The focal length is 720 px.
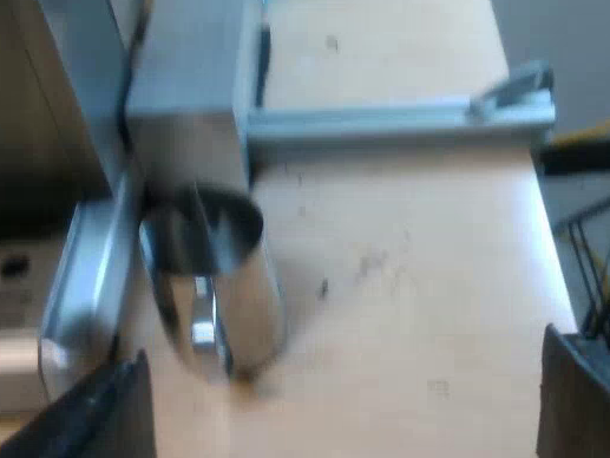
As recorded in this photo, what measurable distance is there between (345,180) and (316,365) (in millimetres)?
183

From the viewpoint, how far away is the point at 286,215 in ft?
1.848

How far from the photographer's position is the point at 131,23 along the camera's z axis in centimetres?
58.0

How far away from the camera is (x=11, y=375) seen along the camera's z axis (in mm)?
414

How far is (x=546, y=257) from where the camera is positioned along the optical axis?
0.505m

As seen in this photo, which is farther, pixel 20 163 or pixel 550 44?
pixel 550 44

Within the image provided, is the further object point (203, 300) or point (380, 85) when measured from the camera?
point (380, 85)

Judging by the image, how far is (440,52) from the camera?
2.351 ft

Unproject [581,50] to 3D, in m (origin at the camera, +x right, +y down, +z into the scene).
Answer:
(0.531, -0.344, 1.391)

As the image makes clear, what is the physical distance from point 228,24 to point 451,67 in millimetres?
224

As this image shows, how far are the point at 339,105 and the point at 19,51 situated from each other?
309mm

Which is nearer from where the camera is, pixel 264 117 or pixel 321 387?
pixel 321 387

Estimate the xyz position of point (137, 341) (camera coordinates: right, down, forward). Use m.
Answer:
(-0.112, 0.075, 0.485)

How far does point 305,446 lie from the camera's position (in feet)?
1.370

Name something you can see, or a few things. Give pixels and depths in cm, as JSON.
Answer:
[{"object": "wooden table", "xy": [417, 314], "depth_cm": 48.0}]

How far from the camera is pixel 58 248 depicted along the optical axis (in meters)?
0.469

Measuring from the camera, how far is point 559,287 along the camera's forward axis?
0.484 meters

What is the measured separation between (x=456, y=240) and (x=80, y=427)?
0.463 m
